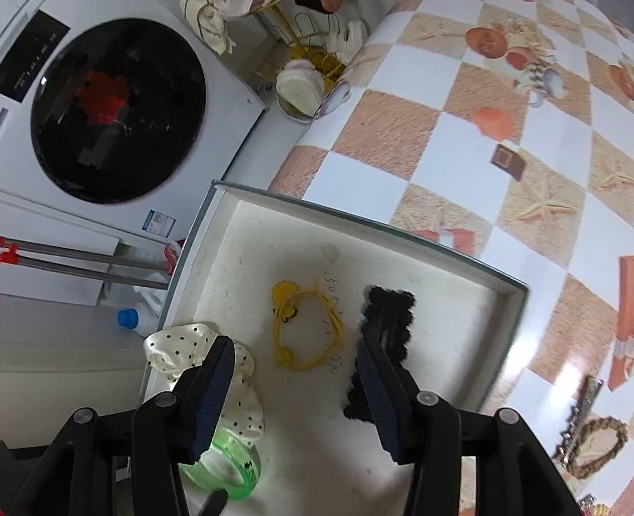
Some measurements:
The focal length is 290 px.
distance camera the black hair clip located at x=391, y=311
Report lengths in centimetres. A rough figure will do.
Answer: 16cm.
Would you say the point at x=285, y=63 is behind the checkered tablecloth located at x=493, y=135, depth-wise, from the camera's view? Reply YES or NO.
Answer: YES.
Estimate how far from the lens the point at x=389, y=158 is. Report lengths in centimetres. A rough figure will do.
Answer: 19cm.
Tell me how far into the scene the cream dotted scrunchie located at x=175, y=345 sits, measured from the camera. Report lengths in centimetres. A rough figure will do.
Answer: 17cm.
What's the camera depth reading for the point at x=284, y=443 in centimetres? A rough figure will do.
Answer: 17cm.
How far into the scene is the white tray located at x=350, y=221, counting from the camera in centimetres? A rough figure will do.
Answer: 16cm.
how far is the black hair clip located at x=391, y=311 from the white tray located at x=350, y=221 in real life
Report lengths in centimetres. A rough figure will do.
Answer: 6cm.
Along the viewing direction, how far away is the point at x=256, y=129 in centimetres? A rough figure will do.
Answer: 98cm.
